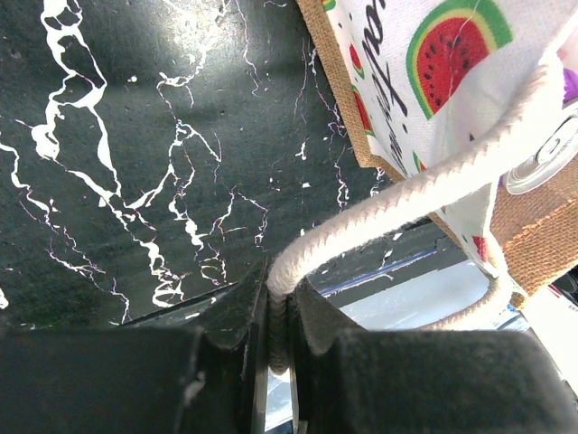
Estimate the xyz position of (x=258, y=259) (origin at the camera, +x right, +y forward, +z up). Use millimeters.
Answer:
(-22, 327, -37)

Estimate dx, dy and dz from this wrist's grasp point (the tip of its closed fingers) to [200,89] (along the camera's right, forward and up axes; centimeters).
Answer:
(-4.5, 5.0, 9.2)

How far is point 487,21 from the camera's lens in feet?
0.27

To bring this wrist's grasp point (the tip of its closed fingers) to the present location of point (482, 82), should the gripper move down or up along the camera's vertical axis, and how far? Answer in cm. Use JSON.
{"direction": "up", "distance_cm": 5.4}

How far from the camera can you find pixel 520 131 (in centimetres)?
7.2

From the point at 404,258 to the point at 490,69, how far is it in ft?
1.31

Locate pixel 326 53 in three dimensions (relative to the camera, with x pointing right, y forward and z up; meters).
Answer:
(0.026, 0.209, 0.098)

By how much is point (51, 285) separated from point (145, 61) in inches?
6.87

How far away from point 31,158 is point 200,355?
202mm

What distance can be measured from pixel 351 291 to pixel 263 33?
13.42 inches

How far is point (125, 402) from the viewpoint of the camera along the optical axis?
1.19 inches

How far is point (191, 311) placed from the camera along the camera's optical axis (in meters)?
0.34

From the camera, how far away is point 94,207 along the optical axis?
222 millimetres

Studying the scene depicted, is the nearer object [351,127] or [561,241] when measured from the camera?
[561,241]

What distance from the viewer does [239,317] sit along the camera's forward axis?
3.25 inches

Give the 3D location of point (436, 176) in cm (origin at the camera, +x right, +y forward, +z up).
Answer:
(3.3, 7.6, 0.9)

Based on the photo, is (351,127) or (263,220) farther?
(263,220)

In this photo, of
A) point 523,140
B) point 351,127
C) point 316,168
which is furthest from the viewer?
point 316,168

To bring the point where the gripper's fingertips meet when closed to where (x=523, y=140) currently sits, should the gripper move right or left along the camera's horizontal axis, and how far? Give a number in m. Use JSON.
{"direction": "right", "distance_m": 0.052}

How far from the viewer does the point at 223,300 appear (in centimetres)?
9.6

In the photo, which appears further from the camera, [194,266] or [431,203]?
[194,266]

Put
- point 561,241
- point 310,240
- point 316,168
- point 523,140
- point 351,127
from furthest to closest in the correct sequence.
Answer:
1. point 316,168
2. point 351,127
3. point 561,241
4. point 310,240
5. point 523,140

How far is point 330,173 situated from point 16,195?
211 millimetres

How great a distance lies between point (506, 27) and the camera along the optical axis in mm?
77

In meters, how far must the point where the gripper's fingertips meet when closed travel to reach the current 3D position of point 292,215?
0.16

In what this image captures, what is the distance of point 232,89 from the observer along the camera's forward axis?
207 millimetres

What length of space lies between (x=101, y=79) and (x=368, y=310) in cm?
46.1
